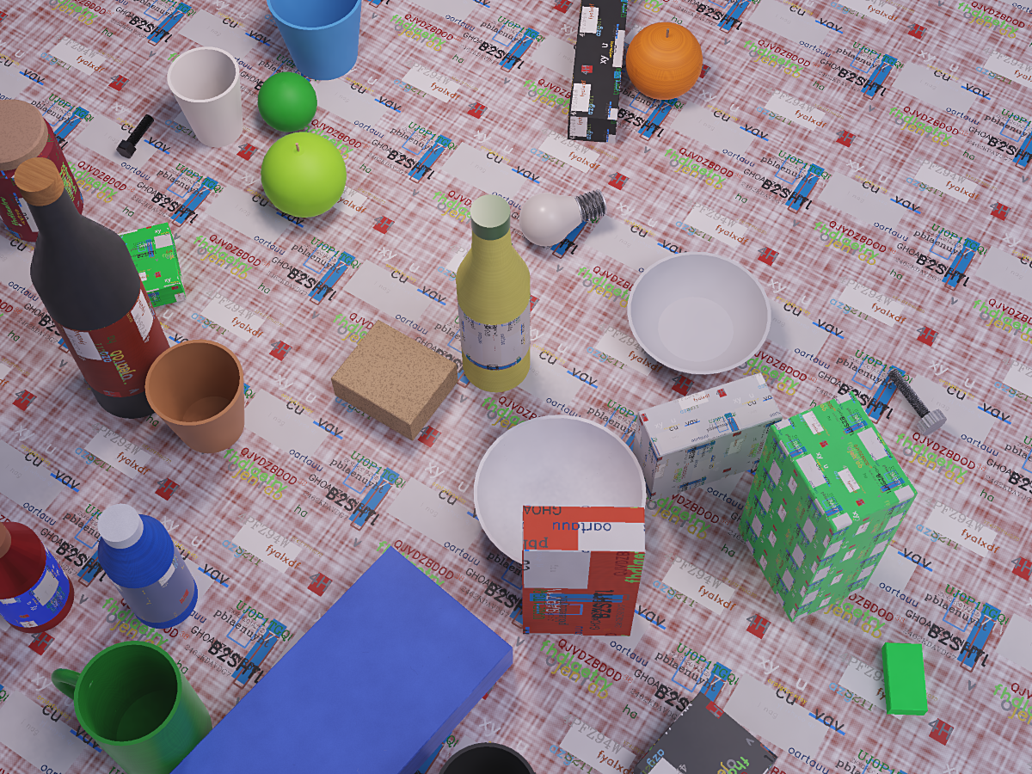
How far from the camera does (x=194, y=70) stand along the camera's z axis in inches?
54.62

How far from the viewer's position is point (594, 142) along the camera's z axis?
141.5 centimetres

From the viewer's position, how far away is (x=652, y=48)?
4.548ft

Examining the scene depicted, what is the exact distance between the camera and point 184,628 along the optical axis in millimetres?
1185

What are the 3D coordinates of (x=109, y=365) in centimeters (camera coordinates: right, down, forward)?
(-33.1, -1.7, 119.4)

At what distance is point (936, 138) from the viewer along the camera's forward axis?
1414 millimetres

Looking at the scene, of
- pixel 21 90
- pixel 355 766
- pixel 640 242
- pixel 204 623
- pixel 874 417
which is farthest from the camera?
pixel 21 90

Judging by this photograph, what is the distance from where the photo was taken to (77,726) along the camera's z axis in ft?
3.765

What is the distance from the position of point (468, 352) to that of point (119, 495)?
31.9cm

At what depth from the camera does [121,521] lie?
3.487 ft

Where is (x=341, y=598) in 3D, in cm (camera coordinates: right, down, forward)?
(-13.7, 16.7, 115.3)

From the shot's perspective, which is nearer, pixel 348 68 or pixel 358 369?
pixel 358 369

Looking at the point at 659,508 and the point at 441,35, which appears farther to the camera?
the point at 441,35

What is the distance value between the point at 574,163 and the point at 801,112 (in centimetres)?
23.1

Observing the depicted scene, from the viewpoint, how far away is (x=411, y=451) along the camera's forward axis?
1.259 m

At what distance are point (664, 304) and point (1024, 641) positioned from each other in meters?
0.417

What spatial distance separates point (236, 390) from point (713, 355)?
41.6cm
